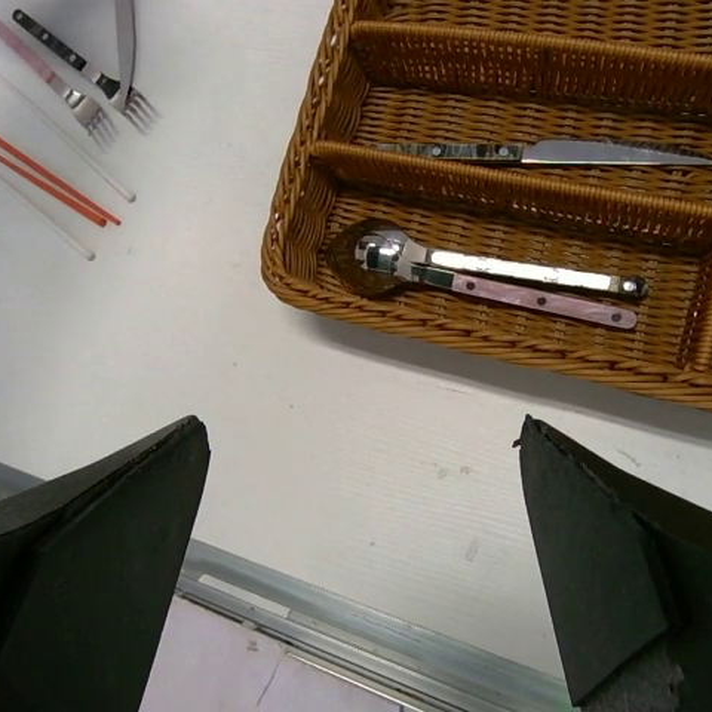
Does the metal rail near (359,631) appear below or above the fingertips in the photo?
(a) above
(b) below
b
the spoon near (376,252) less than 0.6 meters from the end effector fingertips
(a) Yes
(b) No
a
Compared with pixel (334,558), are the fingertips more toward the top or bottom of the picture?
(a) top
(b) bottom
a
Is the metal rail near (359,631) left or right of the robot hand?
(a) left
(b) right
a
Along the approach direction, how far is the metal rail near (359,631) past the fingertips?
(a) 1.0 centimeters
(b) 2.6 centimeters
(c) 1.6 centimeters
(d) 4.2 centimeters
b
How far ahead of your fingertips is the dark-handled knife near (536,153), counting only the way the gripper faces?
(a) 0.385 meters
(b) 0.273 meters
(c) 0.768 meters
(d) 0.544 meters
b
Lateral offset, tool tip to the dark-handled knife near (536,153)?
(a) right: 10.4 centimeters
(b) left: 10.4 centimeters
a
